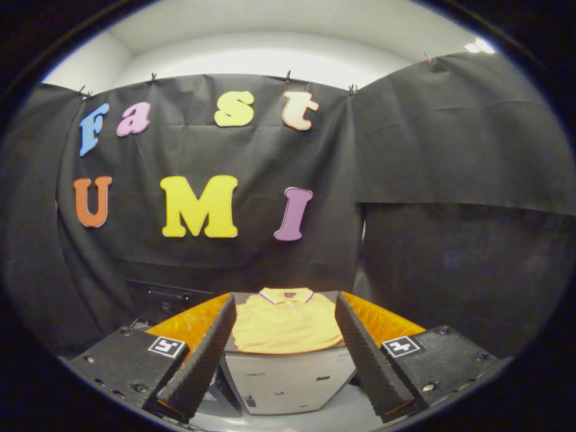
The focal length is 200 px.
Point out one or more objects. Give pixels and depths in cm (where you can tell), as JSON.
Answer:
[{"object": "washing machine", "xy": [289, 380]}, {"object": "dark box", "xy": [162, 299], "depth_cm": 53.6}]

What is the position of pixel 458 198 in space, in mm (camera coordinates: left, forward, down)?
(-599, 506, -75)

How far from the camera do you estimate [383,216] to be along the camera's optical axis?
83.4 centimetres

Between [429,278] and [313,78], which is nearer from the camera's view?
[429,278]

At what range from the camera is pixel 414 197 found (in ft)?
2.255

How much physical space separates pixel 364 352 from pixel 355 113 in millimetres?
1277

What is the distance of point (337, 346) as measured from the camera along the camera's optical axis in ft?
1.111

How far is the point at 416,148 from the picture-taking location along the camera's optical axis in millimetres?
667

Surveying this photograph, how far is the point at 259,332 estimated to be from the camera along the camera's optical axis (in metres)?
0.371

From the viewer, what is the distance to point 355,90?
1028 millimetres

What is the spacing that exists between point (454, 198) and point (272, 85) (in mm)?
1110

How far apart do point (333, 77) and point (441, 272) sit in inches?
56.34

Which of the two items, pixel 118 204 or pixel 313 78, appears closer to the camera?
pixel 118 204

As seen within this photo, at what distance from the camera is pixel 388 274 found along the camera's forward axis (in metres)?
0.756

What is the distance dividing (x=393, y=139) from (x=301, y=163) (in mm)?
480

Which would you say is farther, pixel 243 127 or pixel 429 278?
pixel 243 127

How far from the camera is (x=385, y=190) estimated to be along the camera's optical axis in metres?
0.832

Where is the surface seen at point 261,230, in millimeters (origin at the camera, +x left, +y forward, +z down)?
(126, 931, 78)
